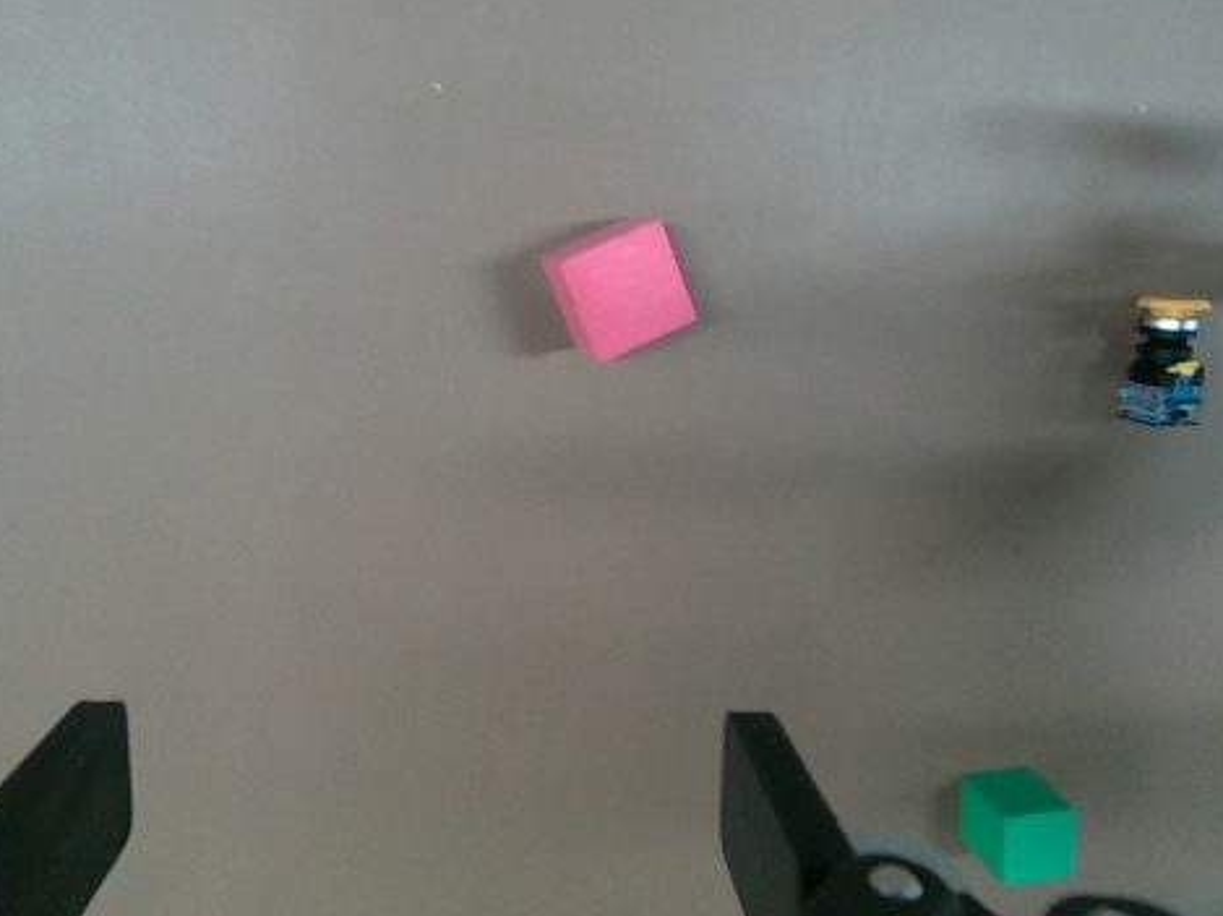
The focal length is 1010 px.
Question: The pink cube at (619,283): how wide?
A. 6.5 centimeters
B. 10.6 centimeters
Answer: A

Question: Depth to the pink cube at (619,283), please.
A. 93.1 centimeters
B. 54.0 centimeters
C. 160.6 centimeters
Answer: B

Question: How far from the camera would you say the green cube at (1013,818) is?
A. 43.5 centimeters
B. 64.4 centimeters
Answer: B

